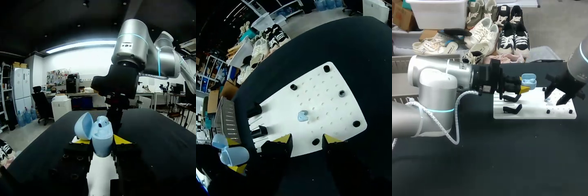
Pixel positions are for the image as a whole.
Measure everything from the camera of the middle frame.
**Camera distance of the white board at column 332, row 107? Reply in plain English.**
The z-distance from the camera to the white board at column 332, row 107 is 14.3 cm.

**How far is the surface at column 301, row 118 from where the picture was taken? Reply in plain English.**
In camera coordinates, the surface at column 301, row 118 has a depth of 13.2 cm.

**I'm wondering how far the white board at column 332, row 107 is from the single pale blue earbud at column 302, row 116. Reply in plain English.**
The distance separating the single pale blue earbud at column 302, row 116 and the white board at column 332, row 107 is roughly 5.8 cm.

**I'd like the distance from the camera to the single pale blue earbud at column 302, row 116. Reply in plain English.**
Relative to the camera, the single pale blue earbud at column 302, row 116 sits at a depth of 13.3 cm.

**How far is the surface at column 306, row 168 from where the picture was taken? Reply in plain English.**
The depth at the surface at column 306, row 168 is 14.6 cm.

**Which lies at a shorter distance from the camera: the surface at column 379, row 117 or the surface at column 350, row 74? Reply in plain English.**
In the comparison between the surface at column 379, row 117 and the surface at column 350, row 74, the closer to the camera is the surface at column 379, row 117.

**Who is nearer to the camera, the surface at column 319, row 154 or the surface at column 236, row 107? Reply in plain English.**
Between the surface at column 319, row 154 and the surface at column 236, row 107, the lens is nearest to the surface at column 319, row 154.

